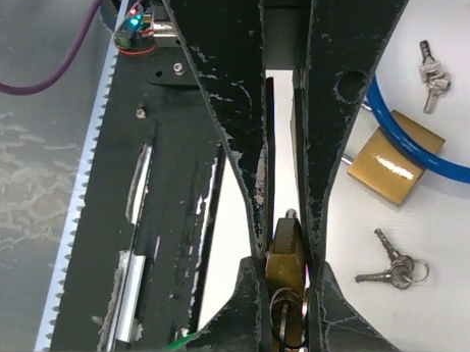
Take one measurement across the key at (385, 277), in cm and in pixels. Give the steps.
Actual span: about 4.2 cm
Endpoints: (355, 277), (411, 277)
Span in the image = 411 - 355 = 56 px
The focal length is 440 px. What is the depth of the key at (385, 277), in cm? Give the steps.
Distance from the camera = focal length * actual span / span in the image = 440 * 4.2 / 56 = 33.0 cm
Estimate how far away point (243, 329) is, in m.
0.088
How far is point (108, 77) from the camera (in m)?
0.414
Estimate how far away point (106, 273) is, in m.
0.364
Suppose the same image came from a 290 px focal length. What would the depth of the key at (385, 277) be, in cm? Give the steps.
Distance from the camera = focal length * actual span / span in the image = 290 * 4.2 / 56 = 21.8 cm
